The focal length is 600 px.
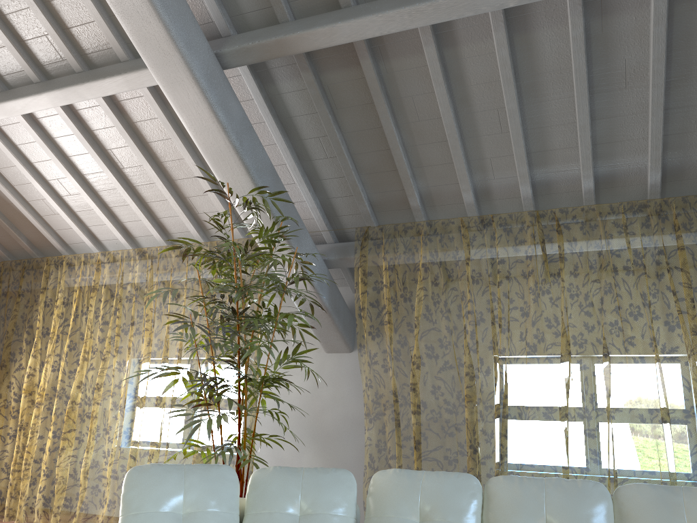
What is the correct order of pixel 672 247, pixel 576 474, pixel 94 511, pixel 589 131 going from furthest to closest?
pixel 94 511 > pixel 672 247 > pixel 576 474 > pixel 589 131

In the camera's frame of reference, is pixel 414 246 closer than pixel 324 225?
No

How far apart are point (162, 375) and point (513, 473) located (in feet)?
24.9

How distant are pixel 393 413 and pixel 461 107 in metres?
7.75

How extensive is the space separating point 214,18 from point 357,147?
1.34m

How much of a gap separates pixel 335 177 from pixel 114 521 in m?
11.1

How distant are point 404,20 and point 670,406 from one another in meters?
7.86

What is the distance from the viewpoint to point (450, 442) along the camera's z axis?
10.2 m

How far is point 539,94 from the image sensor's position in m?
3.91

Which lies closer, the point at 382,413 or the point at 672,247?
the point at 672,247

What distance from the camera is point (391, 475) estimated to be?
2.55 meters

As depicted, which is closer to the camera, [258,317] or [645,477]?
[258,317]

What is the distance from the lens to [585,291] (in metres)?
9.95

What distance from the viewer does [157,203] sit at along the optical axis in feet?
18.1

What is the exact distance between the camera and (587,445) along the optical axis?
924cm

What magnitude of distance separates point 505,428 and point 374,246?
542 cm

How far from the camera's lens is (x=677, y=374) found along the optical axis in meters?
8.95

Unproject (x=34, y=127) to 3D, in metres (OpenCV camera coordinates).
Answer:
(-2.62, -1.12, 5.03)

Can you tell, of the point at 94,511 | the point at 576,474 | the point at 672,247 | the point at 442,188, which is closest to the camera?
the point at 442,188

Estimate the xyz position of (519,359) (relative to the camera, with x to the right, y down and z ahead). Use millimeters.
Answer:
(2883, 1645, 10167)

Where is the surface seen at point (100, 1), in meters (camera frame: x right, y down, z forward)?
(-1.67, -1.75, 4.06)

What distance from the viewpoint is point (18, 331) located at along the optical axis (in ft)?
51.8

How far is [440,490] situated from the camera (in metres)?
2.43
